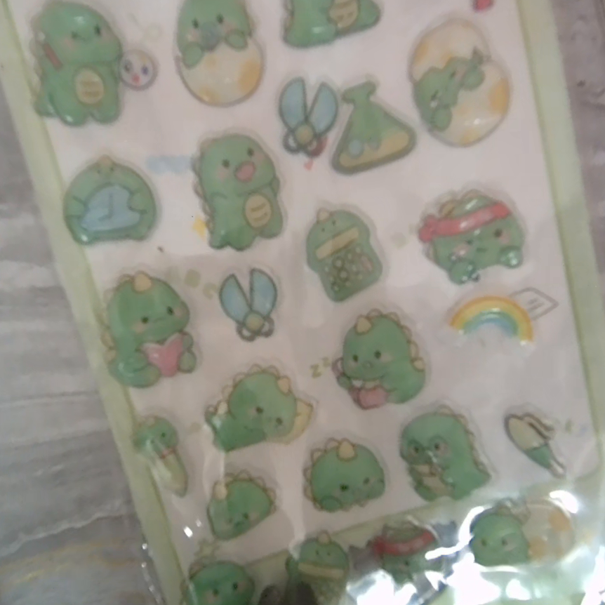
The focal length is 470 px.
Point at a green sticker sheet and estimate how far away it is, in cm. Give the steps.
Pixel: (300, 257)
Edges: (79, 325), (581, 196)
Span in pixels = √((581 − 79)² + (325 − 196)²) = 518 px
Physical span ≈ 10.5 cm
Distance from the camera = focal length × physical span / span in pixels = 470 × 10.5 / 518 = 9.5 cm
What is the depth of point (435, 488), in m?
0.099
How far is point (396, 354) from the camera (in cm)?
9.5
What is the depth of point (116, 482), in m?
0.092
